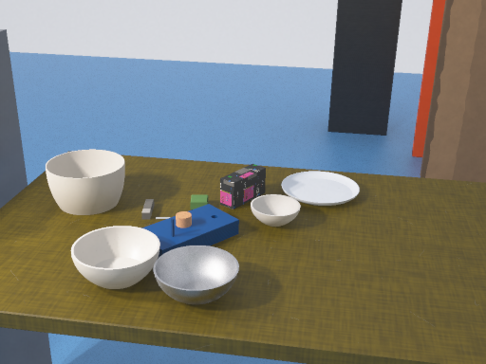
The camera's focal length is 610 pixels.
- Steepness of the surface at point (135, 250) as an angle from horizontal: 54°
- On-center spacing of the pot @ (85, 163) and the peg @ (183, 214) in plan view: 9.7 inches
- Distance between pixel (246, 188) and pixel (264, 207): 2.5 inches
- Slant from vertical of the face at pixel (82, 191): 5°
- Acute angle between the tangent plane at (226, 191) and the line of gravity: 0°
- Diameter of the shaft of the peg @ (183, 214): 1.1 inches
